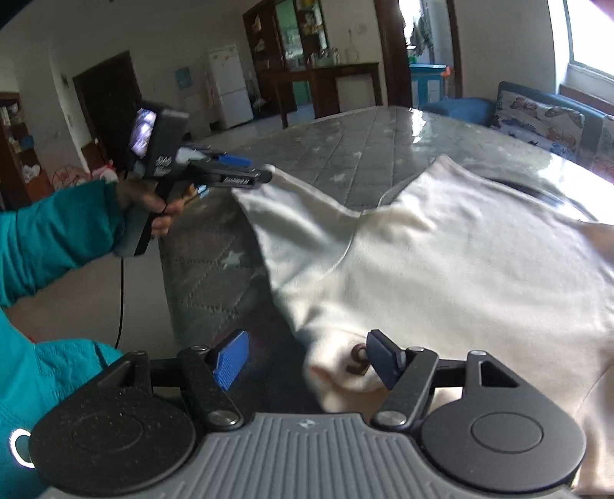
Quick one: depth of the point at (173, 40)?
319.3 centimetres

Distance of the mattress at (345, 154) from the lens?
46.4 centimetres

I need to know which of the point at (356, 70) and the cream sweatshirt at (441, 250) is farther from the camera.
the point at (356, 70)

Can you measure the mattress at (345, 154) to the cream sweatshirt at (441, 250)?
29.1 centimetres

